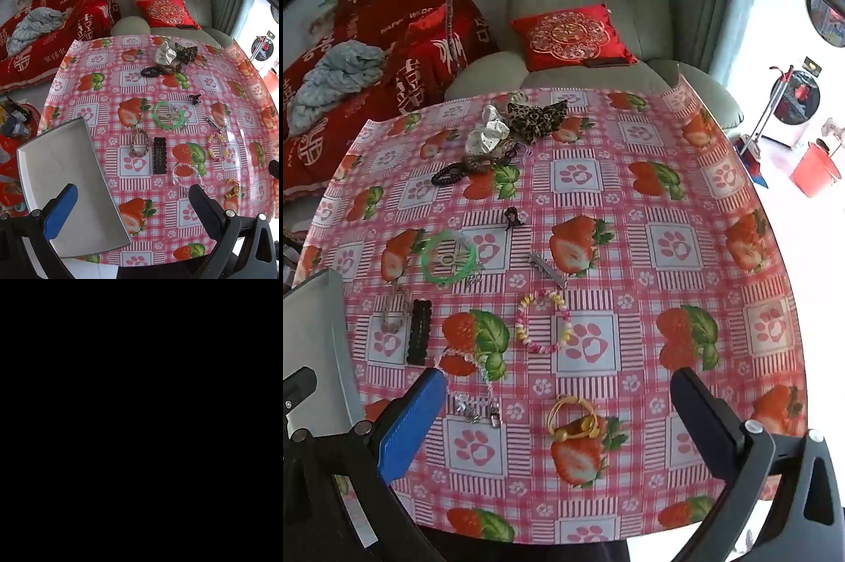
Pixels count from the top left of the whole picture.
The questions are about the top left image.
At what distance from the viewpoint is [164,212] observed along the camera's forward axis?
24.9cm

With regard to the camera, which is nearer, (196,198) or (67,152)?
(196,198)

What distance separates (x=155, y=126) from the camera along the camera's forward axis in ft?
1.02

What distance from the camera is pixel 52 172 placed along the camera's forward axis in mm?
266

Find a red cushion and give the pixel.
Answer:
(164, 12)

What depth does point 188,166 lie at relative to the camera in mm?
281

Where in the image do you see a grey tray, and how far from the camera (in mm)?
(62, 172), 267 mm

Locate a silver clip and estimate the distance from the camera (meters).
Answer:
(214, 123), 0.318 meters

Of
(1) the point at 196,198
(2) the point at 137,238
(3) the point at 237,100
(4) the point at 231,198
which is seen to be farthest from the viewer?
(3) the point at 237,100

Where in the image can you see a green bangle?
(168,115)

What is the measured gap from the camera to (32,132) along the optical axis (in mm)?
518

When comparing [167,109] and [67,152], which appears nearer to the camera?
[67,152]

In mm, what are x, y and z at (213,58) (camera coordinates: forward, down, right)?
(425, -350, 318)

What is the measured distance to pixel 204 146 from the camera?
298 mm

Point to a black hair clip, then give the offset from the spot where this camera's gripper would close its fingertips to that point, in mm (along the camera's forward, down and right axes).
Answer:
(159,156), offset (157, -6, 50)

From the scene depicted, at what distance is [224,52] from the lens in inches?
17.89

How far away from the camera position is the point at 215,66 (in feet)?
1.33

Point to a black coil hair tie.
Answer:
[150,71]

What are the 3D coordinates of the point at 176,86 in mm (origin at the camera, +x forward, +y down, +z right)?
(357, -157, 109)

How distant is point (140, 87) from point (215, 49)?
49.5cm

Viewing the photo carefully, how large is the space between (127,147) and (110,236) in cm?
20.3

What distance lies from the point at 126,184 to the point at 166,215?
0.372 feet

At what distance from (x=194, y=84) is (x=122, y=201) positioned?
383 millimetres
